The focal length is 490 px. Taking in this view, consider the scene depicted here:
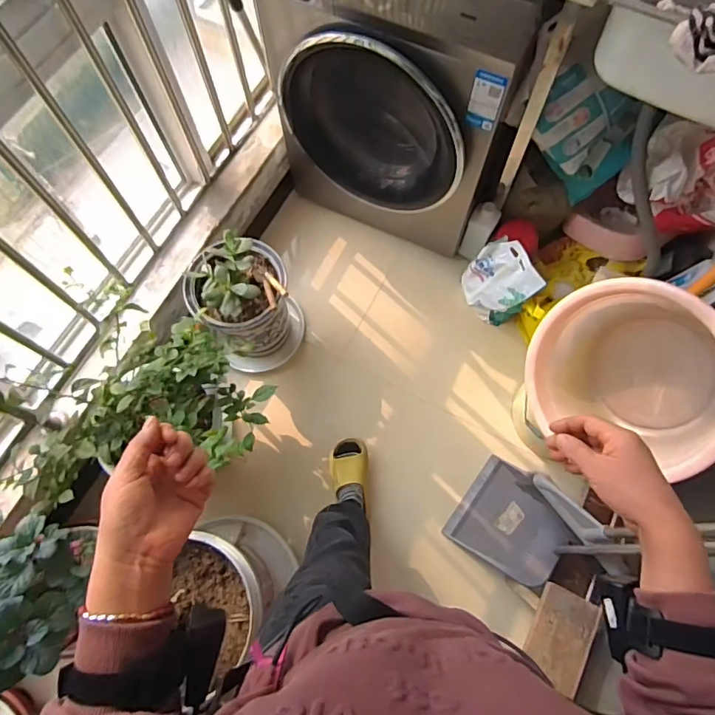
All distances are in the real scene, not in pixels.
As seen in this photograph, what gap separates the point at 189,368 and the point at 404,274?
76.3cm

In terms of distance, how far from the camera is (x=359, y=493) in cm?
127.3

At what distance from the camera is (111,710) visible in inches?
13.99

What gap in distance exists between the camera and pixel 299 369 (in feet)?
4.911

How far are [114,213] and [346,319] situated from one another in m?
0.685

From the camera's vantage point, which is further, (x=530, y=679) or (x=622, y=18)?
(x=622, y=18)

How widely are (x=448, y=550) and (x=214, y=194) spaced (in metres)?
1.170

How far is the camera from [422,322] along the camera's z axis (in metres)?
1.491

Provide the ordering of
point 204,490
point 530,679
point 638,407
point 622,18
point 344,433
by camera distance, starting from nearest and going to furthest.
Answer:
point 530,679, point 204,490, point 622,18, point 638,407, point 344,433

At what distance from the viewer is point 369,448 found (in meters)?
1.390

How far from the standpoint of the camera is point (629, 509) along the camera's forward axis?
1.427 ft

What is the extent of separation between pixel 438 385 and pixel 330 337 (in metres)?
0.360

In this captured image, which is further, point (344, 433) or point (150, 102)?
point (344, 433)

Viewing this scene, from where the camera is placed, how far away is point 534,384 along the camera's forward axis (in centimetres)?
106.4

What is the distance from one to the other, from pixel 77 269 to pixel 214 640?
927mm

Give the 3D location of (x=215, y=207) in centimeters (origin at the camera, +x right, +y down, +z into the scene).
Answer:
(-40.6, -42.7, 141.3)

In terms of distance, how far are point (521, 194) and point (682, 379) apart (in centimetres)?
62.0

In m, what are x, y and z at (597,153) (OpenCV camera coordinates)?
(0.589, -0.500, 1.210)

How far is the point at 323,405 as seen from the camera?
4.787 feet

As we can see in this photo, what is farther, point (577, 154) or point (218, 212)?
point (218, 212)

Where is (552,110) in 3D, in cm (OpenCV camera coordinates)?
(43.9, -55.5, 111.1)

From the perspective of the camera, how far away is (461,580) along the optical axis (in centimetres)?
127.4

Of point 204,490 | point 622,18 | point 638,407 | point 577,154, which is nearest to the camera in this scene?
point 204,490
